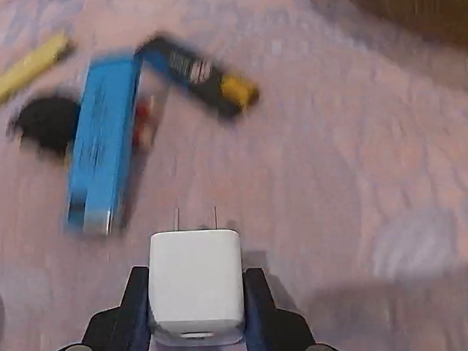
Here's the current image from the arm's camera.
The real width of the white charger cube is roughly 0.03 meters.
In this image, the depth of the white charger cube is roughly 0.10 meters.
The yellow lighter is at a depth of 0.24 meters.
